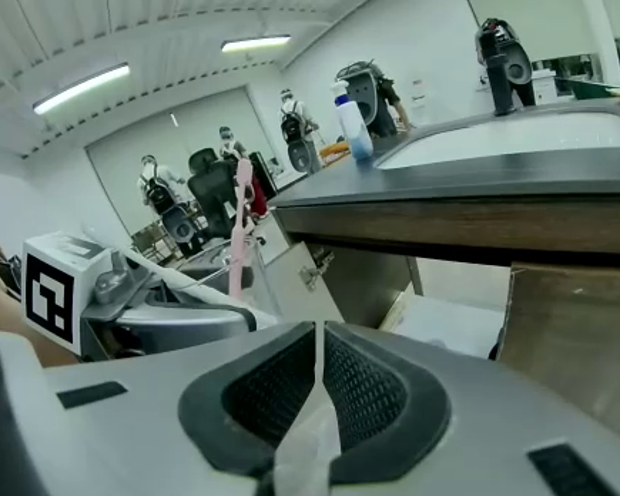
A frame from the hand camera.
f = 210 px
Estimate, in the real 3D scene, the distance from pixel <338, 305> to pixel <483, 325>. 428 millimetres
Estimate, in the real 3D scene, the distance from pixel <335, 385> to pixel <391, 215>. 183 millimetres
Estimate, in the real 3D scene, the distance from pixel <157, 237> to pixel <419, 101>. 4940 millimetres
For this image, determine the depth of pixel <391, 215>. 228 millimetres
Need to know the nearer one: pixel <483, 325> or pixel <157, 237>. pixel <483, 325>
